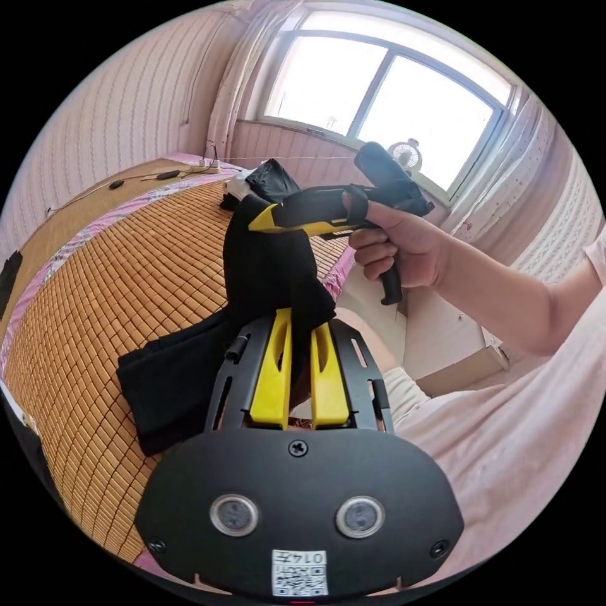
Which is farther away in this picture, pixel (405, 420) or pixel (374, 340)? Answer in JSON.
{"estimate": "pixel (374, 340)"}
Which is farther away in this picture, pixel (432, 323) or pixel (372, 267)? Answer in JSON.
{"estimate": "pixel (432, 323)"}
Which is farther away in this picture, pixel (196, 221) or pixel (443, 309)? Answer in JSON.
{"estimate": "pixel (443, 309)"}
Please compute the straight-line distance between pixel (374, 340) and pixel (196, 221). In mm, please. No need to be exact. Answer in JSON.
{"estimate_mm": 739}
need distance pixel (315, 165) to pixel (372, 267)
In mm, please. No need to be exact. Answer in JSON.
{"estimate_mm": 1685}
